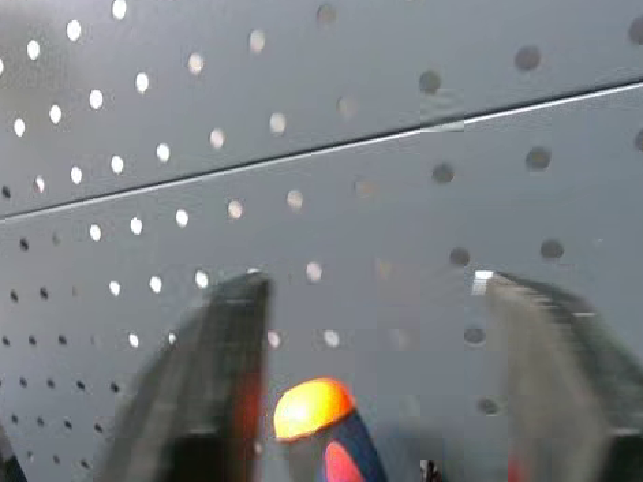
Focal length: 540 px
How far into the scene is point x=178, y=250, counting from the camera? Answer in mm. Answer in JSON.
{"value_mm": 210}

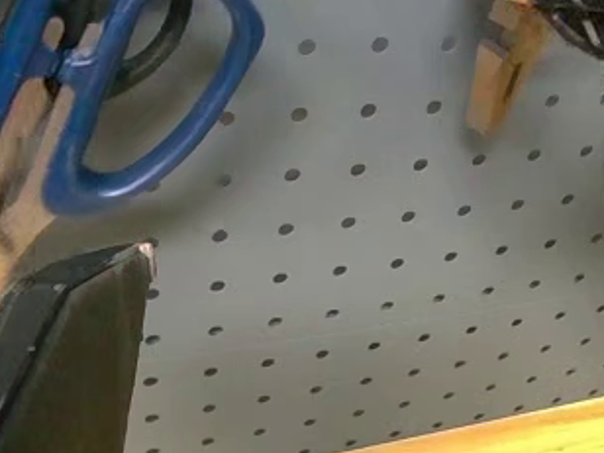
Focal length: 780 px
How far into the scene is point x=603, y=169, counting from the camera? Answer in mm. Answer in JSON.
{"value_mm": 306}

